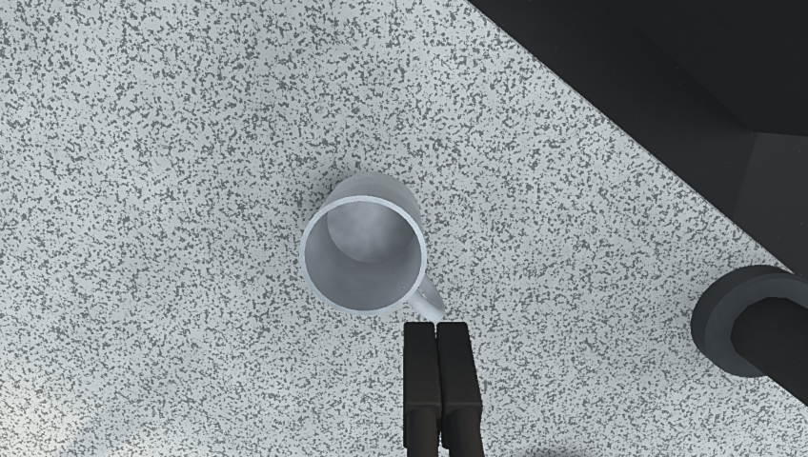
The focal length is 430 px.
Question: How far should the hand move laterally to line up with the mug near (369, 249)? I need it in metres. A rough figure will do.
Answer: 0.04 m to the left

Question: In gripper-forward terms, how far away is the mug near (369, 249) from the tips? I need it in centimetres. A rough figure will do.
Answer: 17 cm

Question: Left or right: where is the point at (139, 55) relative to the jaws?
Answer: left

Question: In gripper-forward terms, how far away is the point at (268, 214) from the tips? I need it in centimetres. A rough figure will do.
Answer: 17 cm

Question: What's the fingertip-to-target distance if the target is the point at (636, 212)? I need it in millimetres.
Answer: 243 mm

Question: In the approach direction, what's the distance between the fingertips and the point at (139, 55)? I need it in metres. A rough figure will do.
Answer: 0.19 m

